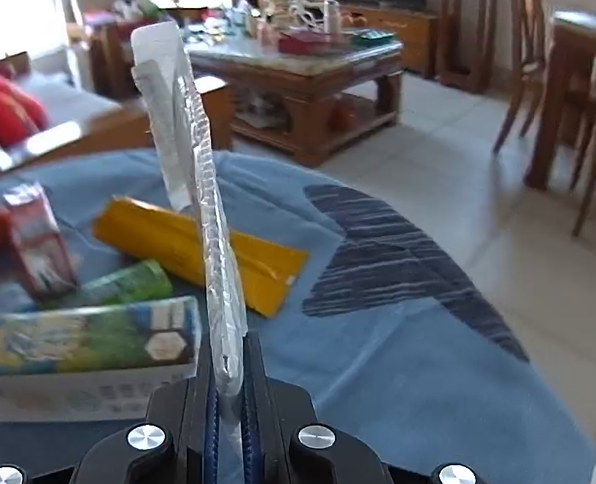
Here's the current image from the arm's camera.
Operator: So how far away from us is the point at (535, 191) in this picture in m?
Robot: 1.871
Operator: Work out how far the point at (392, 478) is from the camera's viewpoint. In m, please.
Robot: 0.073
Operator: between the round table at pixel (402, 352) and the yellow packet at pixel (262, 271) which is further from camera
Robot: yellow packet
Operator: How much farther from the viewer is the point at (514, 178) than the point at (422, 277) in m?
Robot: 1.673
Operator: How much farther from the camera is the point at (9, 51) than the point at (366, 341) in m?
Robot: 2.126
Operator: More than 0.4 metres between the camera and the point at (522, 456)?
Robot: no
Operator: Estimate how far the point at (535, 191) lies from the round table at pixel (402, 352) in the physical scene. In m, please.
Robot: 1.960
